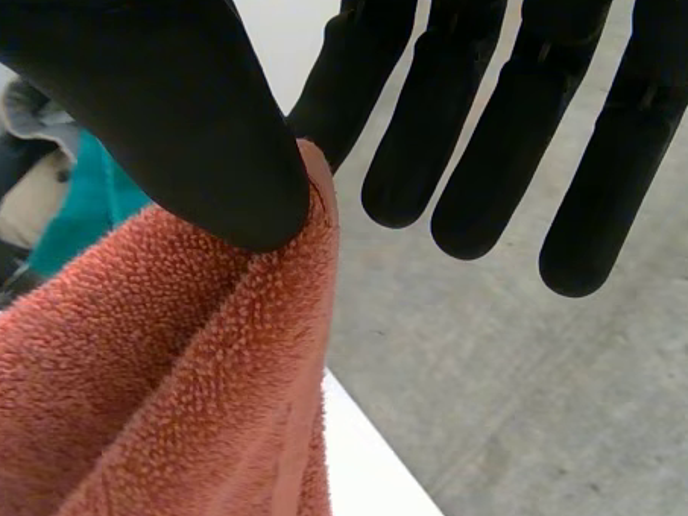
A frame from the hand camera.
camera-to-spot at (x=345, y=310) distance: 91.3 cm.
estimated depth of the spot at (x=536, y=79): 13.1 cm.
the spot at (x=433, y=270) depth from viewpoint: 83.1 cm.
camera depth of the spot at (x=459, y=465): 75.1 cm.
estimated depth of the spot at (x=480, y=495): 72.6 cm.
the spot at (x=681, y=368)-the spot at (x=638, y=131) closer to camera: The spot at (x=638, y=131).
